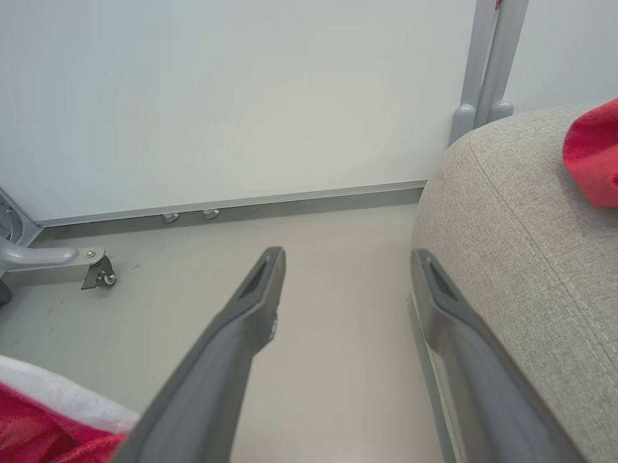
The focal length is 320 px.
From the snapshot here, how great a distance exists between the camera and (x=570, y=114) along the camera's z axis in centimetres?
26.8

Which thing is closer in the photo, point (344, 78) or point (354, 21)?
point (354, 21)

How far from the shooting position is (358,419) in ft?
1.412

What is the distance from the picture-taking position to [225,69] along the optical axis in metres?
0.512

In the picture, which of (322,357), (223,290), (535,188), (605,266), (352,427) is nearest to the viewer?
(605,266)

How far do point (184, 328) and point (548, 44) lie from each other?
779 millimetres

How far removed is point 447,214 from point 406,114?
331 millimetres

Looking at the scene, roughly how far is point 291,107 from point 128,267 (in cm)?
49.4

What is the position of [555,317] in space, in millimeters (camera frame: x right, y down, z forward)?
(144, 51, 172)

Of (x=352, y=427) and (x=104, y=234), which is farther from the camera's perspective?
(x=104, y=234)

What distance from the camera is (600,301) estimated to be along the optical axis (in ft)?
0.516

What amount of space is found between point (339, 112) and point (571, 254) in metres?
0.451

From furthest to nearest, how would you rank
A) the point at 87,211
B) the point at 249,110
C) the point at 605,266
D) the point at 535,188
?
the point at 87,211
the point at 249,110
the point at 535,188
the point at 605,266

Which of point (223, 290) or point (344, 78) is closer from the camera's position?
point (344, 78)

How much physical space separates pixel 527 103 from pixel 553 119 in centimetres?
34.2

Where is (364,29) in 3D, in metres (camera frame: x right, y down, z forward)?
(0.083, -0.305, 0.465)

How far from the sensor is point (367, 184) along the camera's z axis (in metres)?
0.662

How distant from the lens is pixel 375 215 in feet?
2.326

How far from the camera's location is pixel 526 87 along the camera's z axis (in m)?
0.511

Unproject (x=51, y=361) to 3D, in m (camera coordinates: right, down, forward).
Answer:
(-0.452, 0.230, 0.576)

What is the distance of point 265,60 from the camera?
0.500 m

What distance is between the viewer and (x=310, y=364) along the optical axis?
497 mm

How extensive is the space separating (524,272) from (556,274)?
2.0 centimetres
